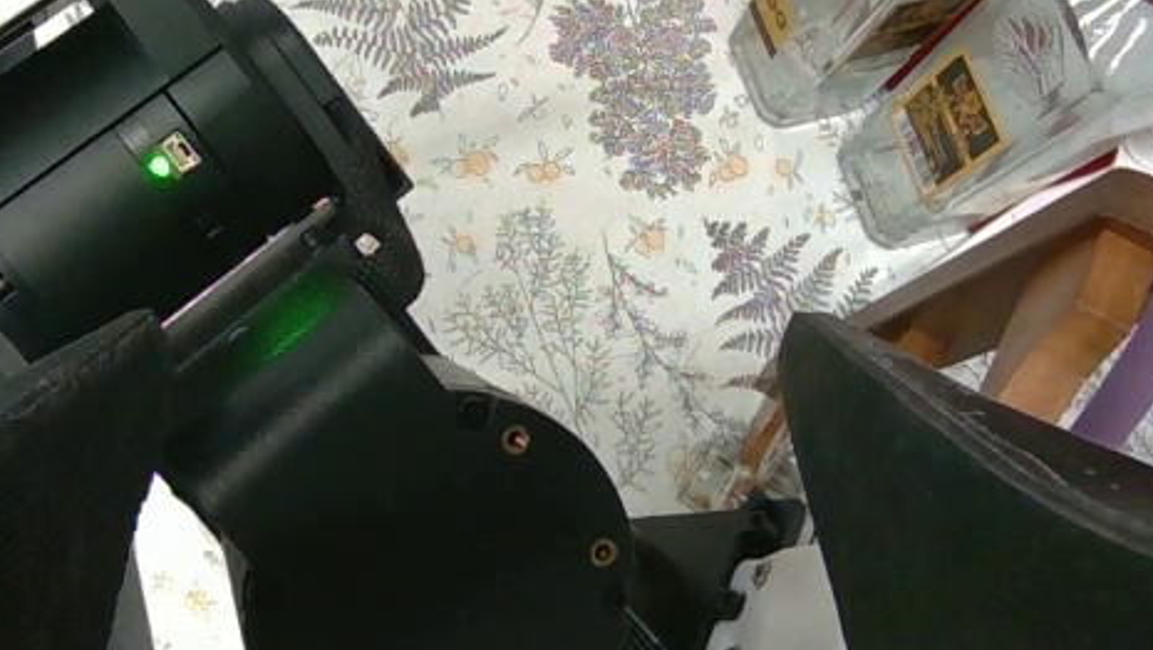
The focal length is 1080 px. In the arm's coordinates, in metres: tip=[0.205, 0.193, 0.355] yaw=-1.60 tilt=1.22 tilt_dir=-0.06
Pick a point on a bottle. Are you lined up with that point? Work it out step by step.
Bottle: pixel (1099, 38)
Where the gripper would land if it went straight down: (424, 513)
Gap right in the image ≈ 0.225 m
Gap up in the image ≈ 0.146 m
Image right, in the arm's axes = (cos(yaw), sin(yaw)) = (cos(-1.60), sin(-1.60)) = (-0.029, -1.000)
Image up, in the arm's axes = (-sin(yaw), cos(yaw)) = (1.000, -0.029)
Move = gap right × image right + gap up × image up = 0.225 × (-0.029, -1.000) + 0.146 × (1.000, -0.029) = (0.139, -0.229) m
New position = tip + move = (0.205, 0.193) + (0.139, -0.229) = (0.344, -0.036) m
Distance to move = √(0.139² + (-0.229)²) = 0.268 m
Lined up (within 0.02 m)? 0.268 ≥ 0.02, so no
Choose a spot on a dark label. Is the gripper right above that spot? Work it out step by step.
Dark label: pixel (945, 130)
Where the gripper would land if it went straight down: (424, 513)
Gap right in the image ≈ 0.215 m
Gap up in the image ≈ 0.150 m
Image right, in the arm's axes = (cos(yaw), sin(yaw)) = (cos(-1.60), sin(-1.60)) = (-0.029, -1.000)
Image up, in the arm's axes = (-sin(yaw), cos(yaw)) = (1.000, -0.029)
Move = gap right × image right + gap up × image up = 0.215 × (-0.029, -1.000) + 0.150 × (1.000, -0.029) = (0.144, -0.219) m
New position = tip + move = (0.205, 0.193) + (0.144, -0.219) = (0.349, -0.026) m
Distance to move = √(0.144² + (-0.219)²) = 0.262 m
Lined up (within 0.02 m)? 0.262 ≥ 0.02, so no
